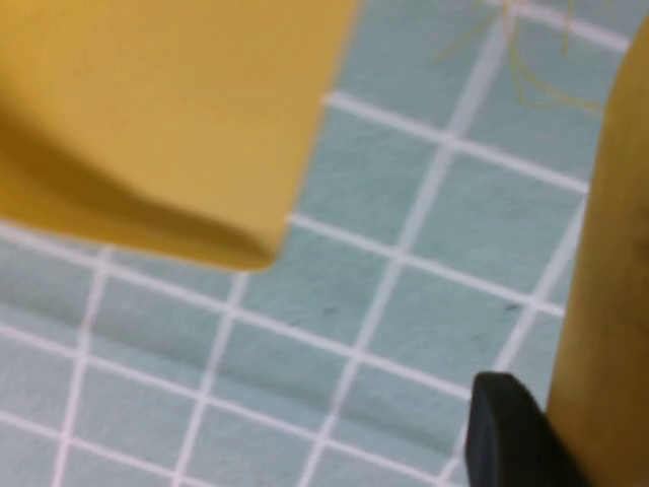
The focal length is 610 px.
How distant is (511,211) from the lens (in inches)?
7.83

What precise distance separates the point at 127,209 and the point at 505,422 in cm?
15.8

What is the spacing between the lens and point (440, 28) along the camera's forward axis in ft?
0.598

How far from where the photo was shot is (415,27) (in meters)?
0.183

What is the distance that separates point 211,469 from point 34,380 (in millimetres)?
79

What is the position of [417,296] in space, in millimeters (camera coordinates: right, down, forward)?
(33, 14, 214)

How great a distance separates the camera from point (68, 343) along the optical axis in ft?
0.783

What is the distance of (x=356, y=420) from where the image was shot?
235 millimetres

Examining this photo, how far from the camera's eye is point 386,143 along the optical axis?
0.196 metres

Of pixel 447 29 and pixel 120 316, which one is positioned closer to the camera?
pixel 447 29

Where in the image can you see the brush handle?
(608,305)

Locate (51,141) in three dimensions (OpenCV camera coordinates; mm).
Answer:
(-90, -38, 205)

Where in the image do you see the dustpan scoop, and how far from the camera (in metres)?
(152, 121), 0.203 metres

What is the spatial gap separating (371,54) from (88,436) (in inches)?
7.37

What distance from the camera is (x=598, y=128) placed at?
187 millimetres

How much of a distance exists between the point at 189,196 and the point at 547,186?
4.62 inches

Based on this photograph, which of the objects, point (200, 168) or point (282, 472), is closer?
point (200, 168)

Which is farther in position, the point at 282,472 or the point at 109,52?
the point at 282,472

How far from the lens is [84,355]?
240mm
